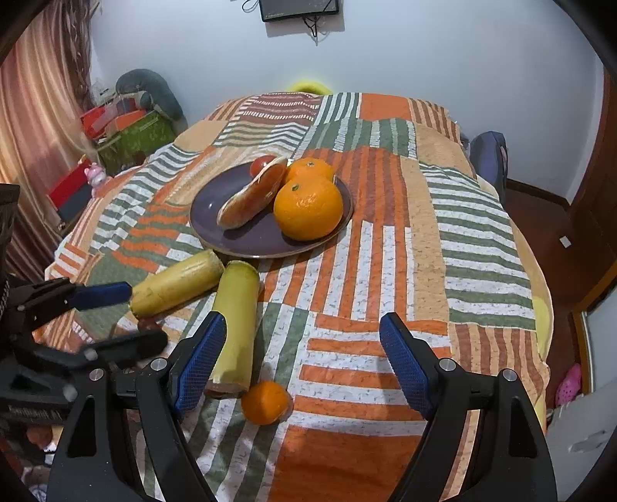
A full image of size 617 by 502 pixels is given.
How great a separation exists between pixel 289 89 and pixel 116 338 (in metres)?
1.42

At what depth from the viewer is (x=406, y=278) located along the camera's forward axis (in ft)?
0.67

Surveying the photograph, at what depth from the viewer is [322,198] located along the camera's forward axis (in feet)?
0.67

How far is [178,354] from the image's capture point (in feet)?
0.25

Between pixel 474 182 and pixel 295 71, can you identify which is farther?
pixel 295 71

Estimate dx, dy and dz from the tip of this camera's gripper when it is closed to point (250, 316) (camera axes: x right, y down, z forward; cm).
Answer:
(-4.0, 0.9, 4.3)

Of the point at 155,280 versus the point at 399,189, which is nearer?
the point at 155,280

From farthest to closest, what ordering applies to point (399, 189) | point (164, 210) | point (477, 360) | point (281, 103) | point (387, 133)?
point (281, 103) → point (387, 133) → point (164, 210) → point (399, 189) → point (477, 360)

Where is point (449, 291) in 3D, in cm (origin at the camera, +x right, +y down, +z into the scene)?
(13.7, 3.3, 19.0)

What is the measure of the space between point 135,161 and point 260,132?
0.95 m

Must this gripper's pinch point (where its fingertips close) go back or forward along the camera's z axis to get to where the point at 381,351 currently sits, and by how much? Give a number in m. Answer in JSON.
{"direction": "forward", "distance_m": 0.031}

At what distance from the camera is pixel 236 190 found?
0.999ft

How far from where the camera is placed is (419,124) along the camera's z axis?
1.272 ft

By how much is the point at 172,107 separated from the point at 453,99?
1.73 metres

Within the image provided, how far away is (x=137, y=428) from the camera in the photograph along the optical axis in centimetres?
11.2

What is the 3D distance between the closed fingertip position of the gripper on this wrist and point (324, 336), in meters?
0.06

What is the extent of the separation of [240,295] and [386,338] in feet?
0.38

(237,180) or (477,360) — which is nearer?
(477,360)

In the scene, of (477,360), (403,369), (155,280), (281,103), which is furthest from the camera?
(281,103)

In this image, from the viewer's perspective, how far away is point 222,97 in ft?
3.94

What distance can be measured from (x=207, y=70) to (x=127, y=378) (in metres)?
1.63

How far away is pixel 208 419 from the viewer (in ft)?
0.45

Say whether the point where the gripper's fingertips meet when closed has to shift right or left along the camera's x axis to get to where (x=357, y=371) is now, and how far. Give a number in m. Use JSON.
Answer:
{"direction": "right", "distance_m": 0.039}

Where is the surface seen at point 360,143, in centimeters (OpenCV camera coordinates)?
(10.1, -19.2, 36.9)

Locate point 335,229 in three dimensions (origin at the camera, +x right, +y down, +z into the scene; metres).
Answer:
(0.033, -0.026, 0.235)

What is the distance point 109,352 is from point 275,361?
0.391 feet

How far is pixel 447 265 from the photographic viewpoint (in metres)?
0.21
